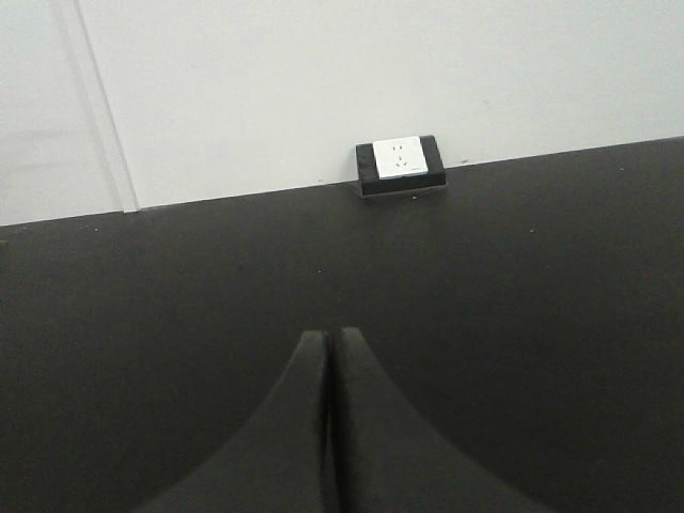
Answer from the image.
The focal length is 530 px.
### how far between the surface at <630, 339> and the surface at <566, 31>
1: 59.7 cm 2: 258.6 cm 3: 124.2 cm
1

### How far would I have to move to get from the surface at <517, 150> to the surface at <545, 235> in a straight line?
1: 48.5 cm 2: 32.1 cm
2

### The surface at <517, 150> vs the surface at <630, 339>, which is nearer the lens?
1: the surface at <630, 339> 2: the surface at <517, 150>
1

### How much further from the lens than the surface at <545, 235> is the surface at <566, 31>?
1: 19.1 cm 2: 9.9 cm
1

